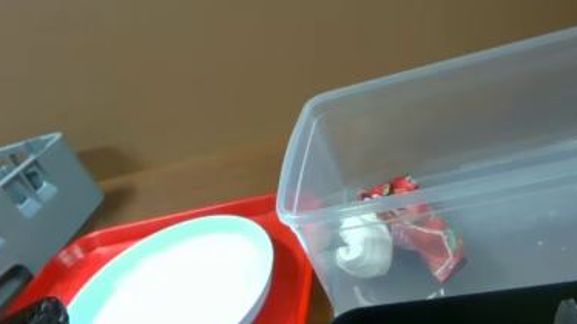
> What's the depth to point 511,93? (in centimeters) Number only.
39.9
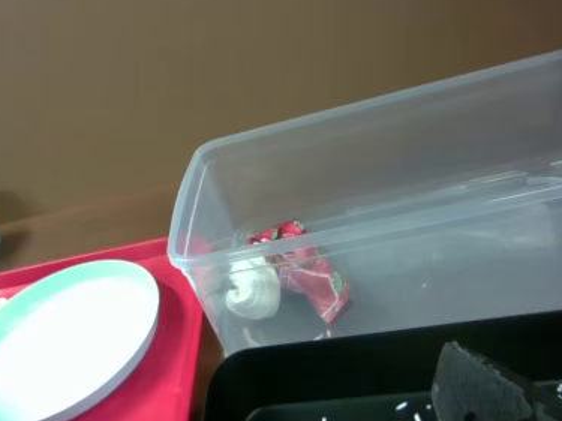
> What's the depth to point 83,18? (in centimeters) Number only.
51.9
